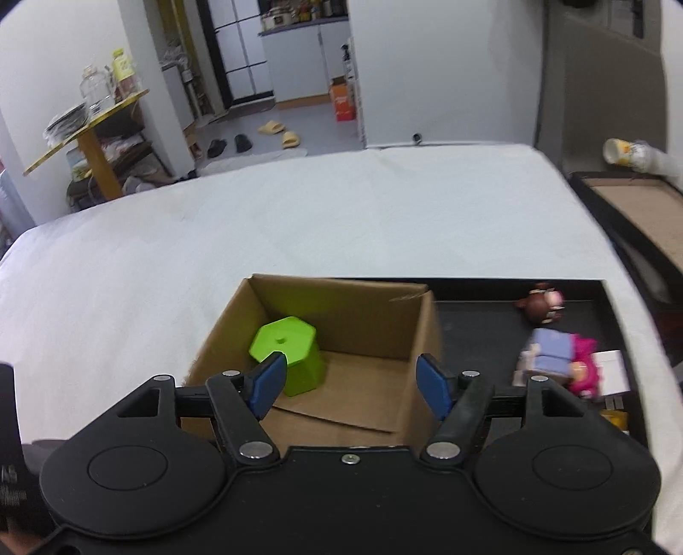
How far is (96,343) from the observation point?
35.2cm

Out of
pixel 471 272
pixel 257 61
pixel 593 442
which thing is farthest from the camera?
pixel 257 61

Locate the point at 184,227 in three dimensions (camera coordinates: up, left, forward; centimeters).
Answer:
(10.3, 30.1, 51.6)

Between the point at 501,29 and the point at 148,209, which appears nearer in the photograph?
the point at 148,209

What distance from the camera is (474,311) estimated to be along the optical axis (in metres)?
0.31

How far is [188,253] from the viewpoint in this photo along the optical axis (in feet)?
1.51

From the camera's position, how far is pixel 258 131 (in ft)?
6.85

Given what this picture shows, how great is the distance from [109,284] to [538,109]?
1800 mm

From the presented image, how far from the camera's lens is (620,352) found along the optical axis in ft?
0.74

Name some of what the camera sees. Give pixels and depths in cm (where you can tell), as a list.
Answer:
- black tray (483,316): 30.5 cm
- green hexagonal container (290,354)
- tipped cup (628,154)
- open cardboard box (376,308): 23.7 cm
- white packet (613,376): 21.5 cm

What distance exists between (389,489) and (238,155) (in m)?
2.11

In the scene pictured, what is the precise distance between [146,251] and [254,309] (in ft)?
1.22

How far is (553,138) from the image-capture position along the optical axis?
1.17 meters

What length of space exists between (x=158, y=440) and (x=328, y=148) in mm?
1818

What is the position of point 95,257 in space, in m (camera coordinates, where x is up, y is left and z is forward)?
(0.058, 0.540, 0.517)

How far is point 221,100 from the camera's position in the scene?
2725 millimetres

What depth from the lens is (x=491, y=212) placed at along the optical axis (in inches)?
16.58

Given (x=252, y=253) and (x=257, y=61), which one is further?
(x=257, y=61)
